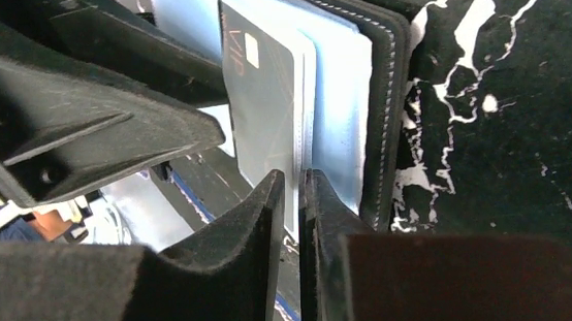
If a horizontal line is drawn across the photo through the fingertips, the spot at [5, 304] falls below it.
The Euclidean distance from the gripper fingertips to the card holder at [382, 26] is 0.066 m.
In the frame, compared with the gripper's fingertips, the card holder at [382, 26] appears higher.
